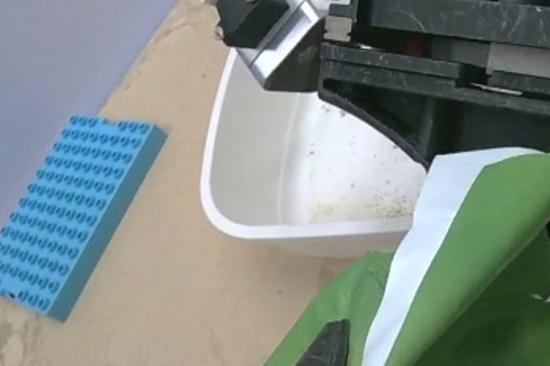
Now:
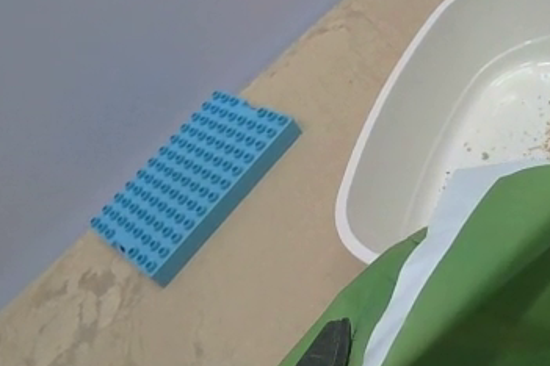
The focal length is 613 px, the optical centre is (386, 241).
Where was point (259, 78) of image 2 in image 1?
[115, 94]
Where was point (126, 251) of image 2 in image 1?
[15, 296]
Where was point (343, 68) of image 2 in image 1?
[195, 63]
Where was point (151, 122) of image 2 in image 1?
[13, 163]
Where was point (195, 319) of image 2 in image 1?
[101, 344]
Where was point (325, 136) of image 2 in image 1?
[190, 134]
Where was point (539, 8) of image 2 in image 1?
out of view
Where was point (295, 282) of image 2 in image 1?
[190, 280]
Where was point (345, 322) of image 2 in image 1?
on the gripper
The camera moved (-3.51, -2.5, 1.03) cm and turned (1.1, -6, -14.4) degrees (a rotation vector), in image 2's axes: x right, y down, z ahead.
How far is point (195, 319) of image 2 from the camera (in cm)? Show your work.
Same point in image 1: (101, 344)
Lens distortion: small
Without the rotation = (101, 344) rotated by (-1.1, 6, 14.4) degrees = (157, 288)
Shift in x = 157 - 195 = -38 px
Pixels from centre = 157 - 386 = -229 px
Depth = (focal length * move right - pixels from centre * move ahead) / shift = (613 * (-3.51) - (-229) * 1.03) / (-38) = (-2151.63 - (-235.87)) / (-38) = -1915.76 / (-38) = 50.4 cm
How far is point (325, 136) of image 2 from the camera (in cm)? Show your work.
Same point in image 1: (190, 134)
Lens distortion: small
Without the rotation = (190, 134) rotated by (-1.1, 6, 14.4) degrees = (289, 112)
Shift in x = 289 - 325 = -36 px
Pixels from centre = 289 - 386 = -97 px
Depth = (focal length * move right - pixels from centre * move ahead) / shift = (613 * (-3.51) - (-97) * 1.03) / (-36) = (-2151.63 - (-99.91)) / (-36) = -2051.72 / (-36) = 57.0 cm
